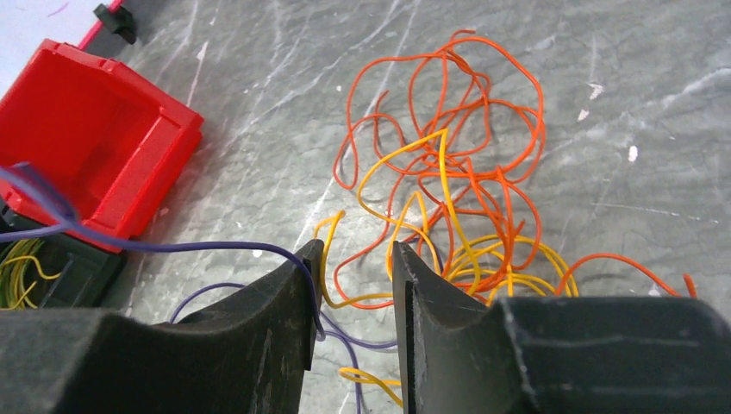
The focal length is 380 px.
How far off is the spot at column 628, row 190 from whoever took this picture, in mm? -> 178 millimeters.
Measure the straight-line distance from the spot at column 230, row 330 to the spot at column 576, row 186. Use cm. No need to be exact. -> 18 centimeters.
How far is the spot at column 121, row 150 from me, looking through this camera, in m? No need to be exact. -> 0.36 meters.
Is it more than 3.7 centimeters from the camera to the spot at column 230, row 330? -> Yes.
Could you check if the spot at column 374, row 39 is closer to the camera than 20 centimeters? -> No.
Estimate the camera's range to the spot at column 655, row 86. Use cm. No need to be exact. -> 19 centimeters.
